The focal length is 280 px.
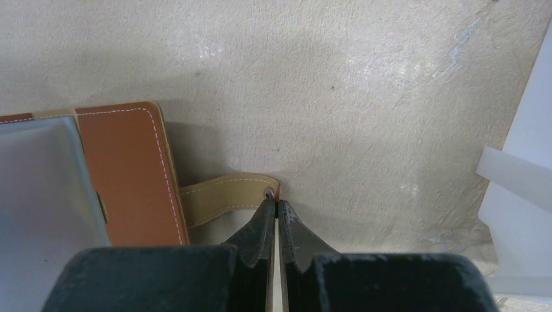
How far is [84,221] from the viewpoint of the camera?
150mm

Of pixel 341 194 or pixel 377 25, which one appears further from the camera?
pixel 341 194

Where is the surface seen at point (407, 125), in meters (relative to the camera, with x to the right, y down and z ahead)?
(0.063, -0.018, 0.141)

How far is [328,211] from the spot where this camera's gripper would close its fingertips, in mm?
30

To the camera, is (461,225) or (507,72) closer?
(507,72)

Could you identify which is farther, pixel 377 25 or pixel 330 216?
pixel 330 216

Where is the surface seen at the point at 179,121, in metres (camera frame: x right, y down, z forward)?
(-0.054, -0.021, 0.151)

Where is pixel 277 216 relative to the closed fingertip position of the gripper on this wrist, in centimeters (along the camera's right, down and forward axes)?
(0.0, 0.0, -1.8)

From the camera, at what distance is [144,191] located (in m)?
0.134

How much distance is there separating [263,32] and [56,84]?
0.116 meters

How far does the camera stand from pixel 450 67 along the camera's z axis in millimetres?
132

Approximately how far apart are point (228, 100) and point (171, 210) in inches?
2.42

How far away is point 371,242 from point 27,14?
218 mm

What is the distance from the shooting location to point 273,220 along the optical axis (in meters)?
0.114

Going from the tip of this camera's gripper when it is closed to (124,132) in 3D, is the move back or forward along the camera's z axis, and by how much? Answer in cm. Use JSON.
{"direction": "back", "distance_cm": 2.3}

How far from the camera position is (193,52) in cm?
14.0

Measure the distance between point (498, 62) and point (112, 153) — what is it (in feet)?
0.606

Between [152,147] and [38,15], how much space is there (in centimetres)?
9.6

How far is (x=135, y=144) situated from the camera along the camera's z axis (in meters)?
0.126

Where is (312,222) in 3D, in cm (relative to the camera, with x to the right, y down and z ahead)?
(1.7, 3.6, 16.1)

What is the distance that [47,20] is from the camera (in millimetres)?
142

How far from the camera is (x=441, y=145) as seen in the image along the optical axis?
0.468ft

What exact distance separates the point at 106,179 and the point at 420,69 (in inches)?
6.32

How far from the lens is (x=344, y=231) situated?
161 millimetres

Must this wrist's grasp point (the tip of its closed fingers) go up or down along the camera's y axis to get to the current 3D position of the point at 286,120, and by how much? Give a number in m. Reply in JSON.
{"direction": "up", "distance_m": 0.046}
